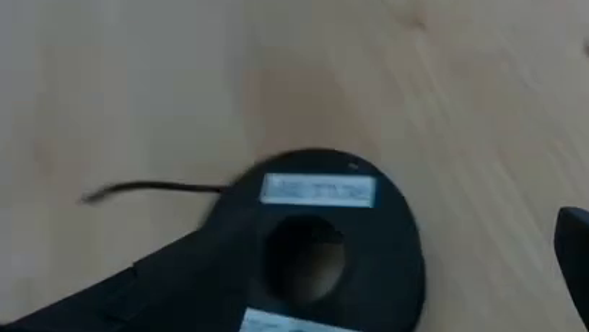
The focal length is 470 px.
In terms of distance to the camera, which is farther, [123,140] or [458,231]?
[123,140]

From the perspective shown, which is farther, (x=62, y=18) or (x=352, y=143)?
(x=62, y=18)

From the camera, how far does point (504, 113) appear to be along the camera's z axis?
165 millimetres

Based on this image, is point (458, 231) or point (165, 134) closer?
point (458, 231)

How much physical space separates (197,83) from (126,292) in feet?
0.503

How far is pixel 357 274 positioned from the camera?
0.123 m

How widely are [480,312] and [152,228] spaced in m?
0.123

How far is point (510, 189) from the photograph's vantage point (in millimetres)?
154

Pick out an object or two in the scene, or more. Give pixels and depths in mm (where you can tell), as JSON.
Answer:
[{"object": "thin black cord", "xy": [152, 185]}, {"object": "puck", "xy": [315, 267], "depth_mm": 156}]

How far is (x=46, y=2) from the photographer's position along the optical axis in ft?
0.860

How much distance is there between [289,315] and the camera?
12.5 cm

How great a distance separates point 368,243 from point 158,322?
6.8 centimetres

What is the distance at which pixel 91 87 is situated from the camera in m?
0.228

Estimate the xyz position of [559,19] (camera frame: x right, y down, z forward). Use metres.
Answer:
(0.106, -0.059, 0.173)

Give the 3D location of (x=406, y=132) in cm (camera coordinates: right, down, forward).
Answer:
(4.3, -1.3, 17.4)

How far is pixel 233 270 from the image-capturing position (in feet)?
0.310

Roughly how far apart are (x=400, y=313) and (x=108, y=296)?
0.074 meters

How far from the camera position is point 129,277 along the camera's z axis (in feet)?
0.245
